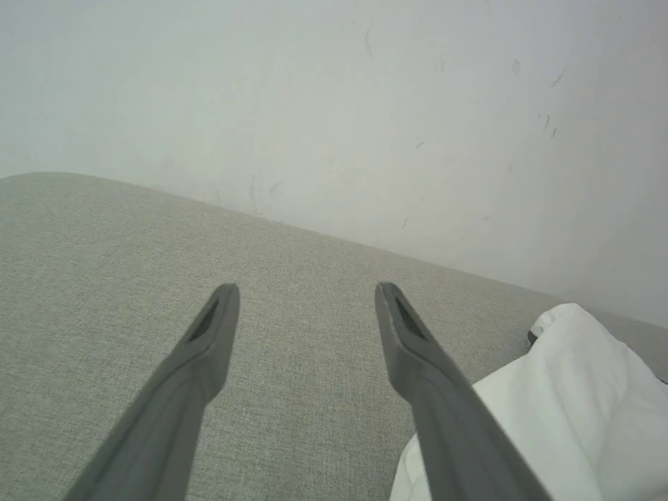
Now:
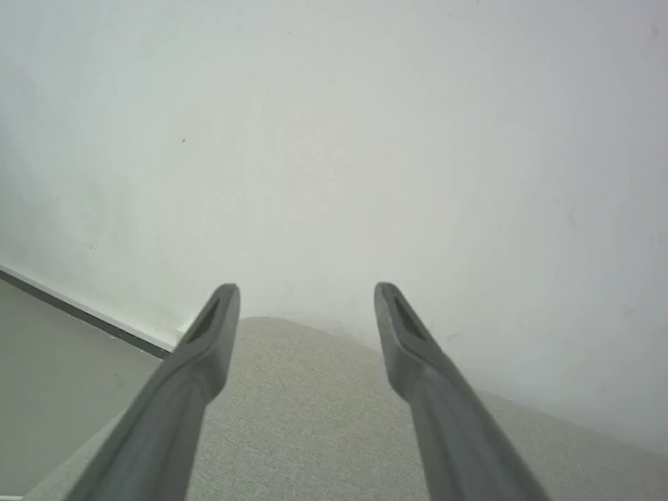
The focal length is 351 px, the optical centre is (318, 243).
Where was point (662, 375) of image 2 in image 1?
[445, 210]
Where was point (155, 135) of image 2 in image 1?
out of view
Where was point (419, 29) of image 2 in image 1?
out of view
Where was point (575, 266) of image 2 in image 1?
[372, 106]
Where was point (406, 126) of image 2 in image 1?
out of view
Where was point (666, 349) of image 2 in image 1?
[447, 185]
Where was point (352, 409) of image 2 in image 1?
[135, 228]
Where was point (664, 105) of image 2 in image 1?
out of view
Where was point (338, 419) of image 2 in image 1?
[115, 235]
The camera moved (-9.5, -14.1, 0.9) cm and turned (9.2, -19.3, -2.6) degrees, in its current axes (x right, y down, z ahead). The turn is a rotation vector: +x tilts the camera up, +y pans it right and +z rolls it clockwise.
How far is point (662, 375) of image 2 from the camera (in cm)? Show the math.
In image 1: (445, 210)
Lens distortion: too large to triangulate
Depth ~ 46.6 cm
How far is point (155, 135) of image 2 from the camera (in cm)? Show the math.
In image 1: out of view, so can't triangulate
Depth ~ 64.5 cm
